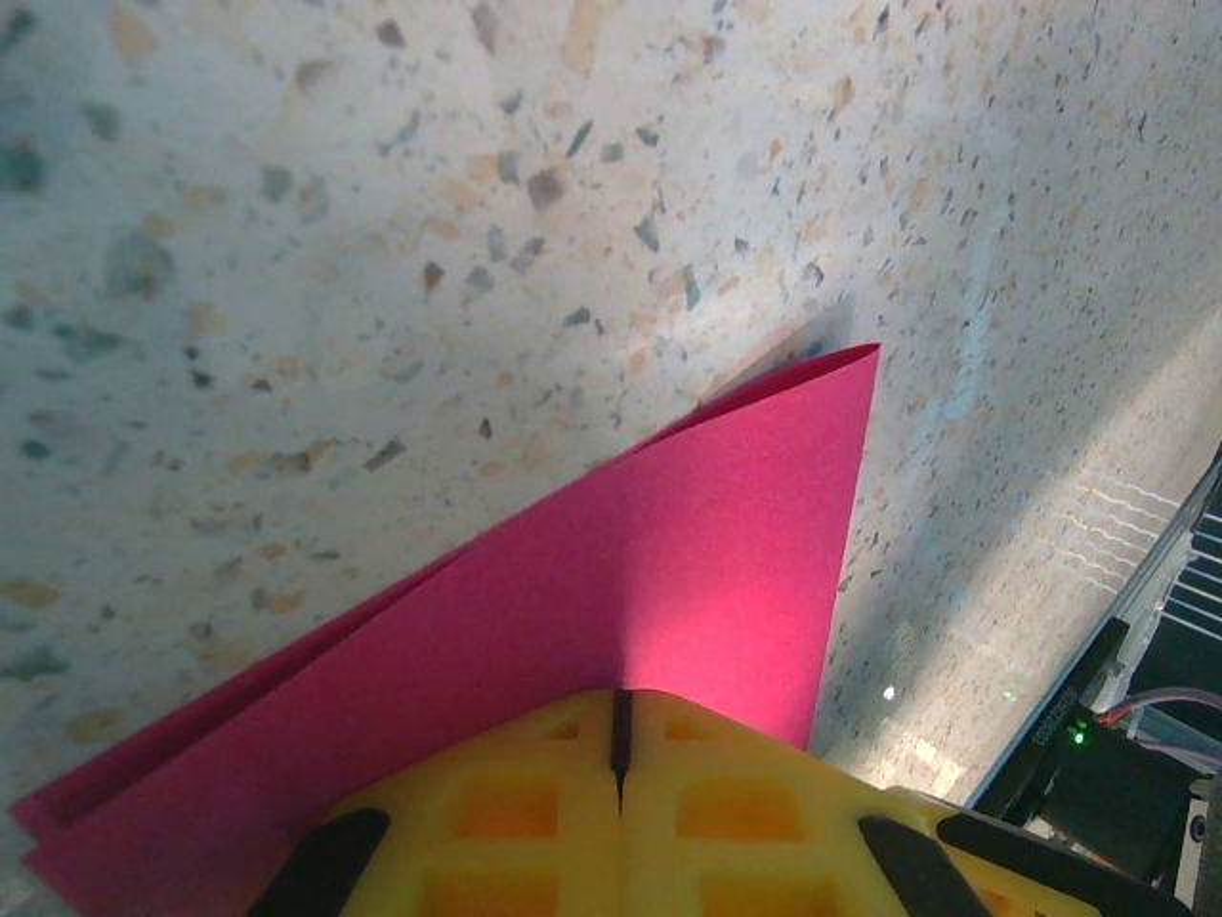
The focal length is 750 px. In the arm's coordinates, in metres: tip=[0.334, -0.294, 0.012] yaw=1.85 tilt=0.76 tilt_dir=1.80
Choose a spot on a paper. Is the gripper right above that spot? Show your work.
Paper: at (676, 572)
Where the gripper would land: (605, 717)
Offset right in the image ≈ 0.011 m
Offset up in the image ≈ 0.019 m
Image right, in the arm's axes = (cos(yaw), sin(yaw)) = (cos(1.85), sin(1.85)) = (-0.276, 0.961)
Image up, in the arm's axes = (-sin(yaw), cos(yaw)) = (-0.961, -0.276)
Move = offset right · image right + offset up · image up = 0.011 · (-0.276, 0.961) + 0.019 · (-0.961, -0.276) = (-0.021, 0.005) m
Target = tip + move = (0.334, -0.294) + (-0.021, 0.005) = (0.313, -0.289) m
Distance to move = √((-0.021)² + 0.005²) = 0.022 m
Lined up (within 0.02 m)? 0.022 ≥ 0.02, so no
